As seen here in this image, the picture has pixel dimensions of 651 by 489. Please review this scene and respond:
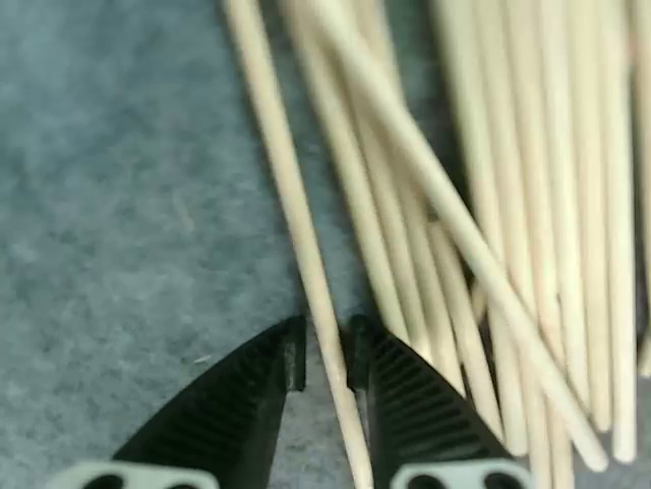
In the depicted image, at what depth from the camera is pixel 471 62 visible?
95mm

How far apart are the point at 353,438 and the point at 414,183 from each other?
7.1 centimetres

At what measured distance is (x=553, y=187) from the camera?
0.341 feet

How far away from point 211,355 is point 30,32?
0.274ft

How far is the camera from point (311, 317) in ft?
0.39

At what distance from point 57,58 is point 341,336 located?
9.1 centimetres

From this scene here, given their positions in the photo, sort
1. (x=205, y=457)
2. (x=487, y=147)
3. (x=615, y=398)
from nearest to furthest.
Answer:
(x=205, y=457) → (x=487, y=147) → (x=615, y=398)

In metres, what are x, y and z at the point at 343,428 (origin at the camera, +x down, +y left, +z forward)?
(0.050, -0.002, 0.125)

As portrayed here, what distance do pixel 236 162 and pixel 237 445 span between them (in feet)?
0.20

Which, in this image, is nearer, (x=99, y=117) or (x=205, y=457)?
(x=205, y=457)

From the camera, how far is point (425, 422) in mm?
88

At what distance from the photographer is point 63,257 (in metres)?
0.11

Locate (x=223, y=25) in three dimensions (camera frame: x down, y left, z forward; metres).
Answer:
(-0.046, 0.024, 0.097)

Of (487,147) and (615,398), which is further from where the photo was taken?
(615,398)

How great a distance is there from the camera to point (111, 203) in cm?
10.7

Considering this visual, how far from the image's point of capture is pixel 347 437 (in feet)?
0.41

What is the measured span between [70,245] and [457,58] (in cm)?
9.7

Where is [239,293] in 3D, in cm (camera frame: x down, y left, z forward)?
(1.2, 2.5, 11.5)

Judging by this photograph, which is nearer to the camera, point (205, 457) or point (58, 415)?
point (205, 457)

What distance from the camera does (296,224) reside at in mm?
106

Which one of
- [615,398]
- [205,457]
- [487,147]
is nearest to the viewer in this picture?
[205,457]

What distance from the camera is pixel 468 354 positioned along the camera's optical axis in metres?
0.12

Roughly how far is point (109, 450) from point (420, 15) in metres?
0.14
